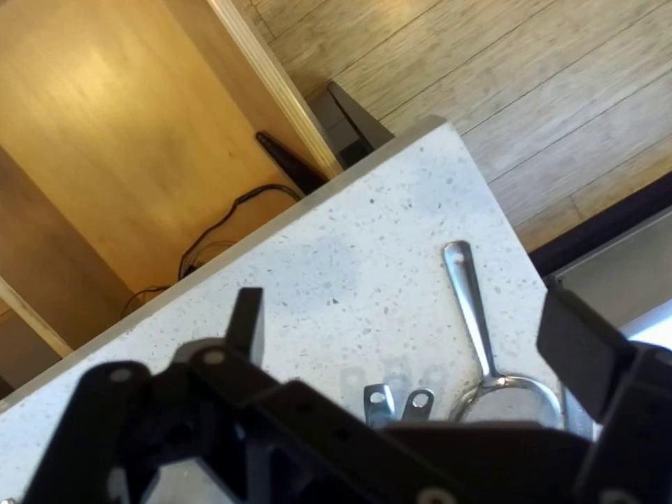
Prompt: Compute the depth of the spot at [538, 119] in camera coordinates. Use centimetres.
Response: about 128 centimetres

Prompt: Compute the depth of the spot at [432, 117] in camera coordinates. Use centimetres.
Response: about 31 centimetres

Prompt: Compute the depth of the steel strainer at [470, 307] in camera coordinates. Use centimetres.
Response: about 32 centimetres

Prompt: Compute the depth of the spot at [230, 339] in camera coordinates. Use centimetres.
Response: about 12 centimetres

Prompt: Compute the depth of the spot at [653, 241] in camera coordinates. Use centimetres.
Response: about 128 centimetres

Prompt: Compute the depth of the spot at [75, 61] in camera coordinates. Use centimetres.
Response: about 40 centimetres

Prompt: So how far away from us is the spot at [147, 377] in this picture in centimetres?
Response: about 10 centimetres

